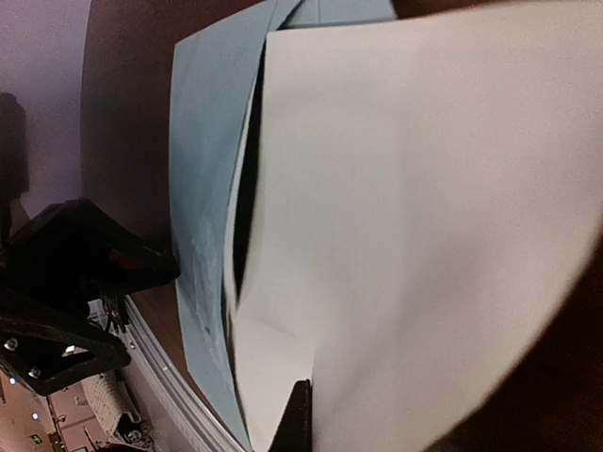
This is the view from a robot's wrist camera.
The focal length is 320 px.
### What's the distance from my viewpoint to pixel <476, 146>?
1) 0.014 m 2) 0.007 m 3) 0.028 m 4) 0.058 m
4)

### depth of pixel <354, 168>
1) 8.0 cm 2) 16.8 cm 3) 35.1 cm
1)

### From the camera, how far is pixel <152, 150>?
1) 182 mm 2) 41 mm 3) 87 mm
1)

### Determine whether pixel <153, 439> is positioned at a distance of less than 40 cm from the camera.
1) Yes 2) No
2)

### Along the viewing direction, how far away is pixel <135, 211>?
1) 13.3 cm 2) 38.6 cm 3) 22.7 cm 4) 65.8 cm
3)

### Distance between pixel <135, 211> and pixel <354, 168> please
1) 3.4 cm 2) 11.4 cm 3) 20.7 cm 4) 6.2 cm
3)

